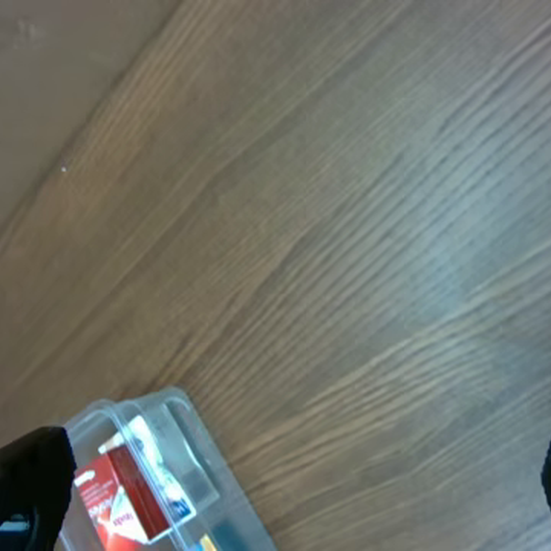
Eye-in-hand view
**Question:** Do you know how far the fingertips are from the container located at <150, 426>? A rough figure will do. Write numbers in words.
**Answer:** Fifteen inches

